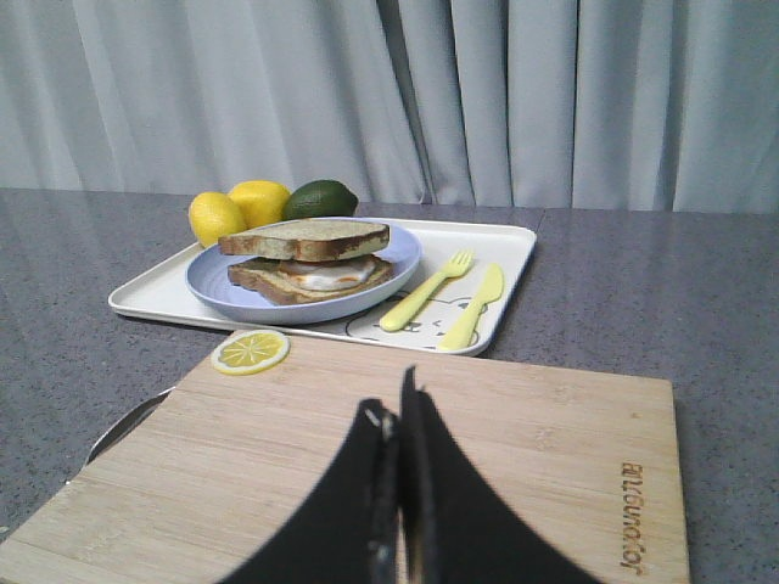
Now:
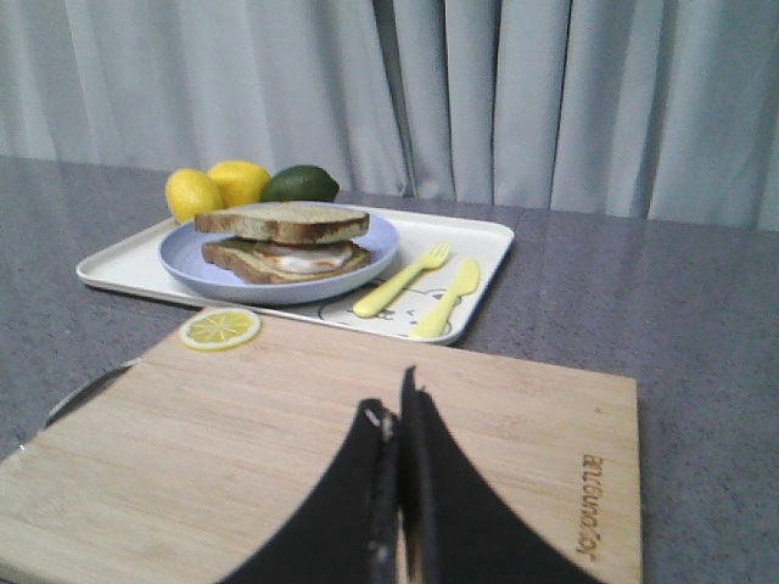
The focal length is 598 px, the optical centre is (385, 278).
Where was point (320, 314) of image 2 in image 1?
[347, 331]
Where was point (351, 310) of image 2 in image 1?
[377, 325]
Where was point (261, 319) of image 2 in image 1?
[289, 339]
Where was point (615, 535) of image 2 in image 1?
[660, 547]
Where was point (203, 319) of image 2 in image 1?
[233, 343]
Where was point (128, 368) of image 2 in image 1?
[164, 396]
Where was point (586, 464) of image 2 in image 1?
[625, 472]
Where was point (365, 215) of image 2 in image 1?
[385, 228]
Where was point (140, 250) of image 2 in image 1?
[169, 276]
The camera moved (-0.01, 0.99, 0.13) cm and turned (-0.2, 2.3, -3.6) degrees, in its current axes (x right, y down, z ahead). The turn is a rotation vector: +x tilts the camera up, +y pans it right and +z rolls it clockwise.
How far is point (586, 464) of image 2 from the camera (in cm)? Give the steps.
Same point in image 1: (625, 472)
Lens distortion: small
Without the rotation = (625, 472) rotated by (0.2, -2.3, 3.6) degrees = (585, 481)
Disparity in y = 481 − 464 = 17 px
Pixels from centre = 481 − 278 = 203 px
Depth = (focal length × move down − pixels from centre × move ahead) / disparity = (598 × 0.99 − 203 × 0.13) / 17 = (592.02 − 26.39) / 17 = 565.63 / 17 = 33.3 cm
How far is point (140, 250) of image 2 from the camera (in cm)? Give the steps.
Same point in image 1: (169, 276)
Lens distortion: small
Without the rotation = (169, 276) rotated by (0.2, -2.3, 3.6) degrees = (142, 259)
Disparity in y = 259 − 250 = 9 px, too small to triangulate
Depth by eye ≈ 62.5 cm
